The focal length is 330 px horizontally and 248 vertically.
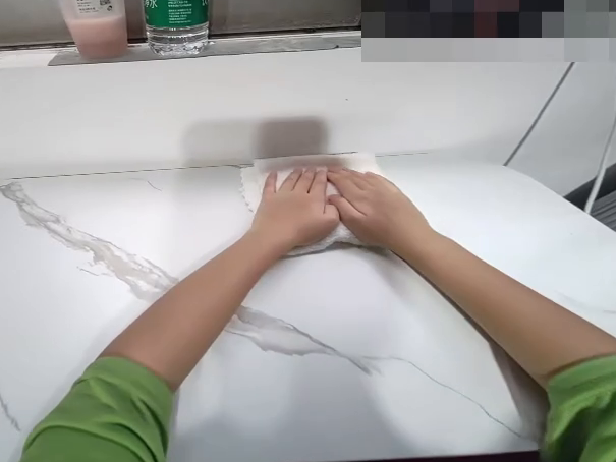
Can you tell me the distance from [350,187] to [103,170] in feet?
1.137

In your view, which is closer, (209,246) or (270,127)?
(209,246)

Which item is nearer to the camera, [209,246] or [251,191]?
[209,246]

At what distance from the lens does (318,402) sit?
28.2 centimetres

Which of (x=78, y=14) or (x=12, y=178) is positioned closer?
(x=78, y=14)

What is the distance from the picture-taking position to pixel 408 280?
39.4cm

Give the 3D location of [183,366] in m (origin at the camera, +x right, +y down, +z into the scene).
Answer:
(-0.083, 0.124, 0.222)

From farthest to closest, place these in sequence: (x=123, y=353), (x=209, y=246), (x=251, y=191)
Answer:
(x=251, y=191) > (x=209, y=246) > (x=123, y=353)

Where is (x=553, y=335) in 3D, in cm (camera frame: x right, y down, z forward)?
(15.1, 9.0, 31.1)

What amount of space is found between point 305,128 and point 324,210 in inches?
6.61

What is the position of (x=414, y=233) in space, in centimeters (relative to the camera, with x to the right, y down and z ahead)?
(9.2, 0.1, 37.1)

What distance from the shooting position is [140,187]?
391 millimetres

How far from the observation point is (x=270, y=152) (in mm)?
466

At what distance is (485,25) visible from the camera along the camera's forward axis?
1.201 ft

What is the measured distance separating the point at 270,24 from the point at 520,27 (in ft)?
0.787

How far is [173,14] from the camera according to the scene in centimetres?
25.2

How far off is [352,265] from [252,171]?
0.612 feet

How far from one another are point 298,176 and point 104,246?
263 mm

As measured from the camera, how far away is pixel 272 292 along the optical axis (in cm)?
33.9

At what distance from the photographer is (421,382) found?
12.62 inches

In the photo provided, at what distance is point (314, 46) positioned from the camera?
1.145ft

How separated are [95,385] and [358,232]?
300mm

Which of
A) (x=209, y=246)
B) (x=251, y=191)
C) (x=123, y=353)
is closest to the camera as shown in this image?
(x=123, y=353)
